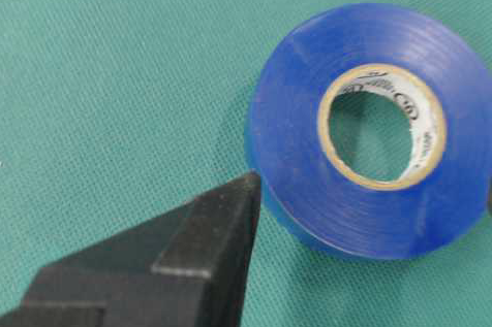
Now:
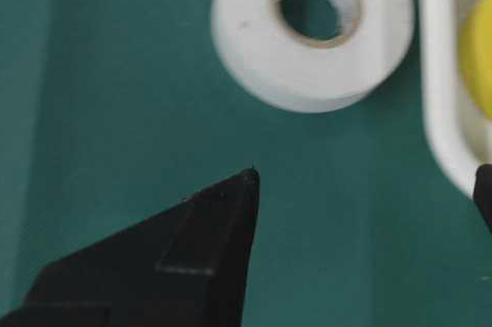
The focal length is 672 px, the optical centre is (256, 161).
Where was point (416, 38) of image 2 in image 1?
out of view
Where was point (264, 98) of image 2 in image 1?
out of view
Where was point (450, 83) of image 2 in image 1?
out of view
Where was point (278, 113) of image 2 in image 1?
out of view
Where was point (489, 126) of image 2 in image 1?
out of view
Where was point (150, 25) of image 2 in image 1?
out of view
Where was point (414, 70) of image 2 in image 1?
out of view
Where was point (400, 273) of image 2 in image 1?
out of view
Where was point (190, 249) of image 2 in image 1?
on the gripper
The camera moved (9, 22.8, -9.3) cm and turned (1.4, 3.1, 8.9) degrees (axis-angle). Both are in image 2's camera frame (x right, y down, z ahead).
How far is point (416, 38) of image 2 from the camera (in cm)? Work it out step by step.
In image 1: out of view, so can't triangulate
Depth by eye ≈ 28.0 cm
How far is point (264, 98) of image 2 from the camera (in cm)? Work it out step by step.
In image 1: out of view, so can't triangulate
Depth by eye ≈ 26.2 cm
